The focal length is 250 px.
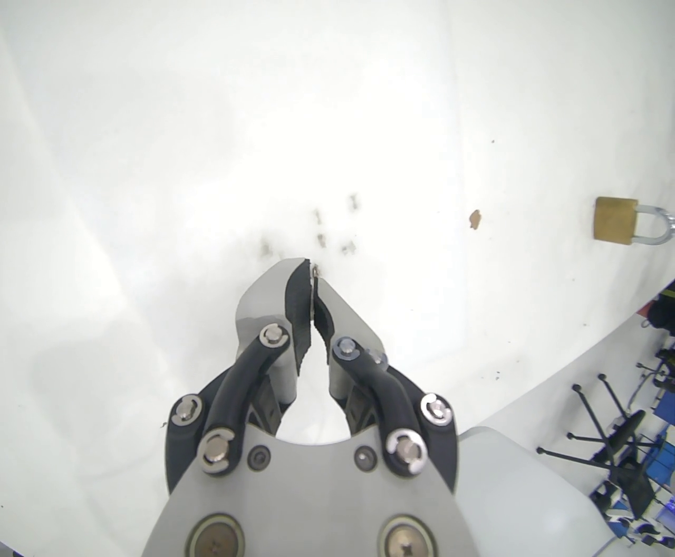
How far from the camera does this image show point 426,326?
7.77 inches

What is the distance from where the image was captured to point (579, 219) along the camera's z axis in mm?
226

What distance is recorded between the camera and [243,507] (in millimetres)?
51

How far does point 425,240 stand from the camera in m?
0.170

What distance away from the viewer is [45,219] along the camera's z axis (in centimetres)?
10.0

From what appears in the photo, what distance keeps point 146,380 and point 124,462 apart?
0.215 feet

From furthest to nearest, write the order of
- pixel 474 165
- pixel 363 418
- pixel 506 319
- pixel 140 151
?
pixel 506 319 > pixel 474 165 > pixel 140 151 > pixel 363 418

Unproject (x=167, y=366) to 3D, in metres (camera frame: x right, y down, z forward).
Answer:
(-0.084, 0.047, 0.138)

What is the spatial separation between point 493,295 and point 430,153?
13.9cm

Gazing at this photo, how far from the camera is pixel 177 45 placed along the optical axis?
3.83 inches

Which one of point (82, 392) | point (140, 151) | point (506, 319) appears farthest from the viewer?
point (506, 319)

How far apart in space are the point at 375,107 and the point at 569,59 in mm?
180

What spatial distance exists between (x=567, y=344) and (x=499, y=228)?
0.231 m

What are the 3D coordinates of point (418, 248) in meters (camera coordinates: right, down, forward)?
(0.068, -0.022, 0.171)

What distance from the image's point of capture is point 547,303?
0.250 meters

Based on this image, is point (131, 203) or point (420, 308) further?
point (420, 308)

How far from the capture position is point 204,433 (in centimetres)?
6.3

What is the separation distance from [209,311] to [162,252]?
0.125 feet

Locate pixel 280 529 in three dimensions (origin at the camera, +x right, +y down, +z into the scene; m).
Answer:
(-0.008, 0.050, 0.048)

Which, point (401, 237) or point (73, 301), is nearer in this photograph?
point (73, 301)

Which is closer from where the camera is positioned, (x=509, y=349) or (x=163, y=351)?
(x=163, y=351)

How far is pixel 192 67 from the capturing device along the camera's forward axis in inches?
4.00

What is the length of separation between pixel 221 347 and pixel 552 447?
11.539ft
